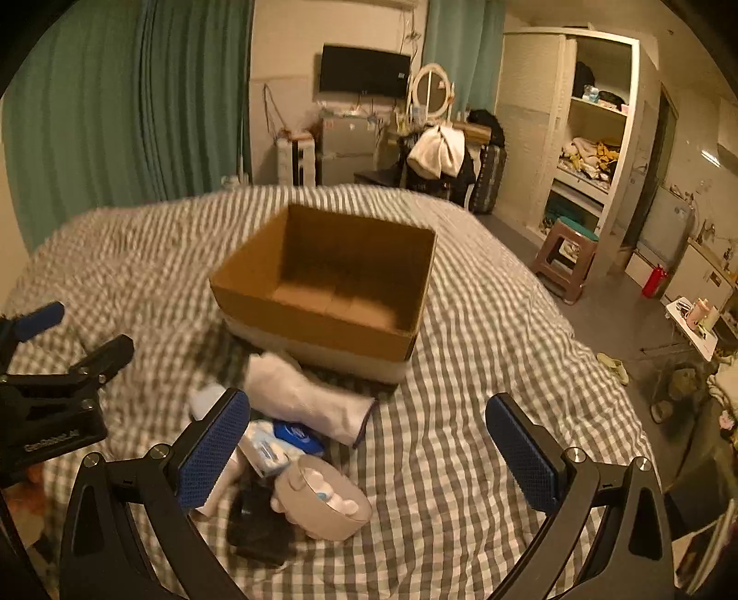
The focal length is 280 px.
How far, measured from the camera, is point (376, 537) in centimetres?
19.1

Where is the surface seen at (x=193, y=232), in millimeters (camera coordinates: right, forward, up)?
(-359, 487, 157)

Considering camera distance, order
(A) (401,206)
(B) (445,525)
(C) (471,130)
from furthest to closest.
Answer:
(C) (471,130) → (A) (401,206) → (B) (445,525)

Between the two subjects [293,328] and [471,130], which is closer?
[293,328]

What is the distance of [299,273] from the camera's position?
43.4 centimetres

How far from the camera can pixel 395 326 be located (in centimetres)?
37.7

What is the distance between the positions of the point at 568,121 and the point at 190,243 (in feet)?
8.95

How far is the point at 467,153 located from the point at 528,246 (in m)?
1.22

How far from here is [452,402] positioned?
309 millimetres

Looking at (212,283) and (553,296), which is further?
(553,296)

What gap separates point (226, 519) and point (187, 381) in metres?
0.16

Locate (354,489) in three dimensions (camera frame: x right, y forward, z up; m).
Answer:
(-0.014, 0.224, -0.166)

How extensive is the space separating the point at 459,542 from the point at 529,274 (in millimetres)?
515

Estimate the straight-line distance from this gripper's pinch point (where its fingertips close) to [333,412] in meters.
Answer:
0.13

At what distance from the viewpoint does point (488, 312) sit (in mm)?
406

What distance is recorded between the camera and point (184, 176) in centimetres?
183.9

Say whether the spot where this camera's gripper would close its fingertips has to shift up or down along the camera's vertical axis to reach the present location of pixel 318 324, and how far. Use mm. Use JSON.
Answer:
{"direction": "up", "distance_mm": 24}

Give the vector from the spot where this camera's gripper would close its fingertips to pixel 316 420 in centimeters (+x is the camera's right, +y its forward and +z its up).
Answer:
(-4.9, 11.3, -6.4)

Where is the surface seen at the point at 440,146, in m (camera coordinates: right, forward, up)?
(0.347, 1.190, 0.794)

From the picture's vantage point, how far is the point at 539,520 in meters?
0.19

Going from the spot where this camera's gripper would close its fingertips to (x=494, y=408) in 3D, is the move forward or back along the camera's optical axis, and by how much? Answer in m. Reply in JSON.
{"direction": "back", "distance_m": 0.031}

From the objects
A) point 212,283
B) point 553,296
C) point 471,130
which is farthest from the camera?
point 471,130

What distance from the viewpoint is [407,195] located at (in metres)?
0.75

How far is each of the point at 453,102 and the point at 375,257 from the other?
2.55m

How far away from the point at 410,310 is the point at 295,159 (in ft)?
5.81

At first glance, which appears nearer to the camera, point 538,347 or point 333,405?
point 333,405

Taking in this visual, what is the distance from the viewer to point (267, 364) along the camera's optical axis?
24.7cm
